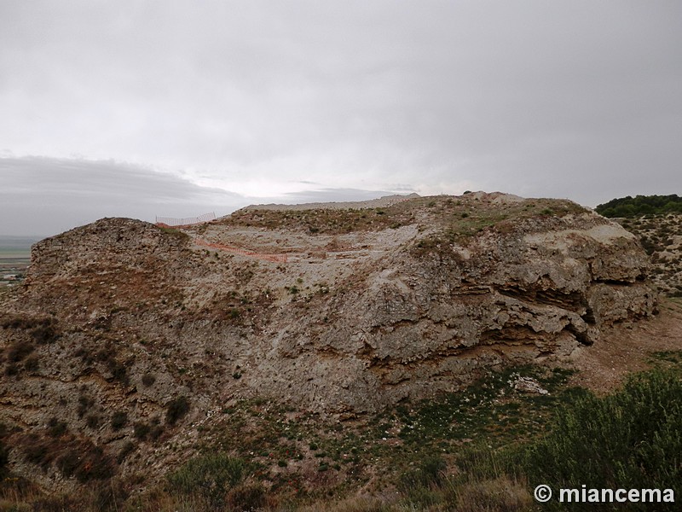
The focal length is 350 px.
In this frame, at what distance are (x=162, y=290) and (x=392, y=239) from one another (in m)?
17.3

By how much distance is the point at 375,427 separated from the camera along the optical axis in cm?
1516

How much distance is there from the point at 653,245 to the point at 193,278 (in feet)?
170

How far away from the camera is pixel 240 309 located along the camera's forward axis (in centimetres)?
2222

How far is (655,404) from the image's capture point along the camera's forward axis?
702 centimetres

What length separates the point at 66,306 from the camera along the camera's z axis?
23.0 m

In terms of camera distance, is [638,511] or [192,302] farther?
[192,302]

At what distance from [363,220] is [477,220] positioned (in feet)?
33.6

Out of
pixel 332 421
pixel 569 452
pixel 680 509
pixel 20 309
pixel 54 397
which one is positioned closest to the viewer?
pixel 680 509

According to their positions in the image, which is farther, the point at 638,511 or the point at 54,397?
the point at 54,397

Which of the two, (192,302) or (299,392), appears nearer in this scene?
(299,392)

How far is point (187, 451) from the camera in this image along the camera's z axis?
1525cm

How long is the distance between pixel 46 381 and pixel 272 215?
19724 mm

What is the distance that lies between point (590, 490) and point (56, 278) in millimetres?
31016

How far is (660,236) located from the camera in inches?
1715

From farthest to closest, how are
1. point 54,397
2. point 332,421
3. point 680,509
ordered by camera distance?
1. point 54,397
2. point 332,421
3. point 680,509

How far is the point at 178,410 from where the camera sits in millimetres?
17547

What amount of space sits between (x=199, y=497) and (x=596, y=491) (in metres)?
10.7

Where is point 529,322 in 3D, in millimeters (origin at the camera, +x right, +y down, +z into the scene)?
(10357, 3624, 19016)

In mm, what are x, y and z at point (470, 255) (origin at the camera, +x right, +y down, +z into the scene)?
(7672, -25, 20594)

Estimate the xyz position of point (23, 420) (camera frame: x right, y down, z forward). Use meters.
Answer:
(-16.95, 8.76, 18.50)

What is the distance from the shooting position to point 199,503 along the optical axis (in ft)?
34.7

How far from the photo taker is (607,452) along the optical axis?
22.1ft
